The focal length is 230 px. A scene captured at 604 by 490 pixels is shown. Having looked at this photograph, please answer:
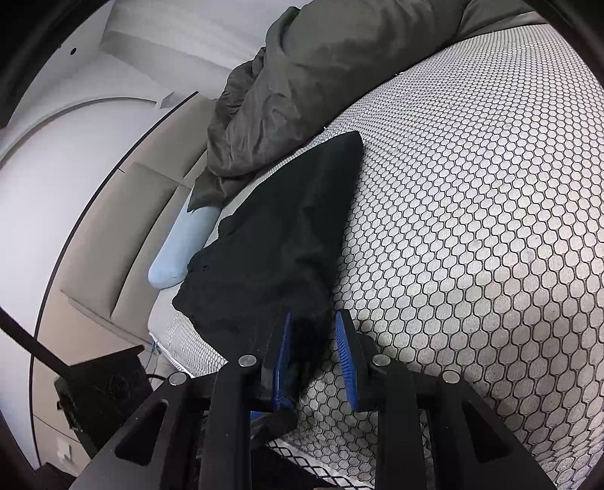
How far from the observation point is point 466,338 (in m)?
0.093

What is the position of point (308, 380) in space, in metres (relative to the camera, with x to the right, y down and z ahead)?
(-0.002, 0.091, 0.156)

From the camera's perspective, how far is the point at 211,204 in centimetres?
88.5

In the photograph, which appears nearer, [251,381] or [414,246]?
[251,381]

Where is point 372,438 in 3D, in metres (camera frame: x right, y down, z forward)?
(0.037, 0.110, 0.107)

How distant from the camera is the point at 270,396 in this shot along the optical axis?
62 millimetres

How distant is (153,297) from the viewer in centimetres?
107.1

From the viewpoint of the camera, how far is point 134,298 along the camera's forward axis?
997 mm

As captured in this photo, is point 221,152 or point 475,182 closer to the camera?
point 475,182

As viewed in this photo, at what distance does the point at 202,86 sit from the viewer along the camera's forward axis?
1581mm

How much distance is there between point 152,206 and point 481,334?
62.02 inches

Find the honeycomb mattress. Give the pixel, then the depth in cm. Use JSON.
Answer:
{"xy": [472, 233], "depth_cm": 11.6}

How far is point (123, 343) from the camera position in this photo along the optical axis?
87.0cm

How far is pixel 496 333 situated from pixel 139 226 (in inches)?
60.42

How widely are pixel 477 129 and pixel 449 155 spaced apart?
0.042 meters

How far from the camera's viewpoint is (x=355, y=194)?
235mm

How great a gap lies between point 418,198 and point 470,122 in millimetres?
102

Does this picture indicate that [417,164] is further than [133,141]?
No
